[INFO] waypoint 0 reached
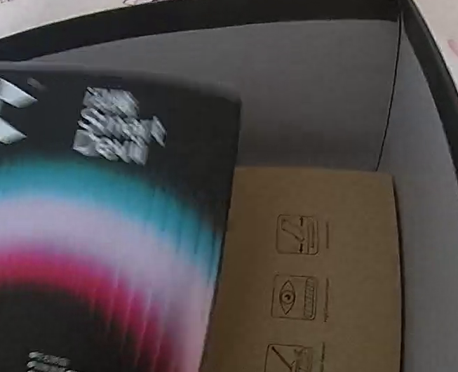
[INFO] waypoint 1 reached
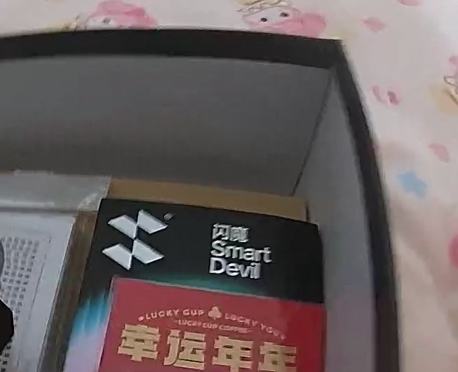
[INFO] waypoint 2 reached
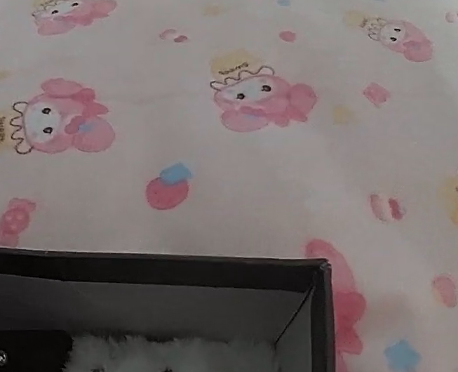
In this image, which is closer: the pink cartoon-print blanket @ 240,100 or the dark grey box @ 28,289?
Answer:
The dark grey box.
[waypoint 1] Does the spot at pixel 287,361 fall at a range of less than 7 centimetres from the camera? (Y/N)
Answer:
N.
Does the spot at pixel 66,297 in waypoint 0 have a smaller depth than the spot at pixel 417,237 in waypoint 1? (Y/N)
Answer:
Y.
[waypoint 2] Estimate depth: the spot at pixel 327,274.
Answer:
10.9 centimetres.
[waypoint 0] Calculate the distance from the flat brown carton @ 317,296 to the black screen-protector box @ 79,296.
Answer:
8.5 centimetres.
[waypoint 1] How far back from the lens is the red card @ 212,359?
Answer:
15.3 centimetres.
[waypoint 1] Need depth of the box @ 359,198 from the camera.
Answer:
15.2 centimetres.
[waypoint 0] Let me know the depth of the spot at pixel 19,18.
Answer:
35.0 centimetres.
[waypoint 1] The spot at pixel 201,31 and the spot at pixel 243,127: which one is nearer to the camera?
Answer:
The spot at pixel 201,31.
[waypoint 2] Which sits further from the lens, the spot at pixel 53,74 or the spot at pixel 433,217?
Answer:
The spot at pixel 53,74.
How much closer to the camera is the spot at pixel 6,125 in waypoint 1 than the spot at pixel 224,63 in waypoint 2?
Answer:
12.4 centimetres.
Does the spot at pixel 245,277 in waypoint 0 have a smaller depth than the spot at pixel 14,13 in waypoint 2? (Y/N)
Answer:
Y.
